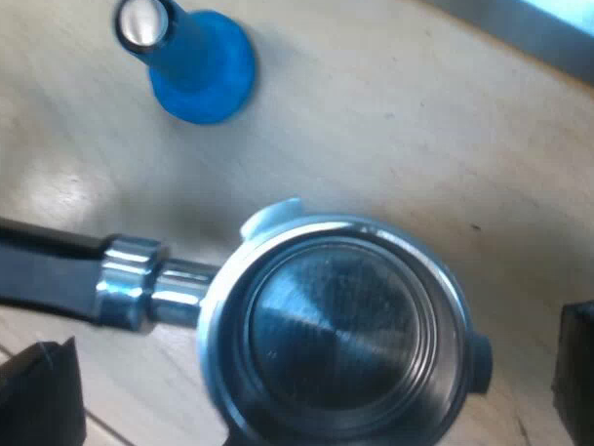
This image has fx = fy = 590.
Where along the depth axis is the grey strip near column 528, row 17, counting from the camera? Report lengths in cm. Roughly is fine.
The estimated depth of the grey strip near column 528, row 17 from the camera is 22 cm.

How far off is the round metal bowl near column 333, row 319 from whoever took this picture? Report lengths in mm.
Along the camera's viewing axis, the round metal bowl near column 333, row 319 is 144 mm out.

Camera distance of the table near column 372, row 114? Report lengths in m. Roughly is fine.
Measured from the camera, the table near column 372, row 114 is 0.27 m away.

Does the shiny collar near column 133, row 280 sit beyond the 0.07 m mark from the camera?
Yes

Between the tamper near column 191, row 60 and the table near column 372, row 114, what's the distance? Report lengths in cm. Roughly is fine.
The actual distance between the tamper near column 191, row 60 and the table near column 372, row 114 is close to 8 cm.

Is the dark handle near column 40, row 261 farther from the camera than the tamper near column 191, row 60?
No

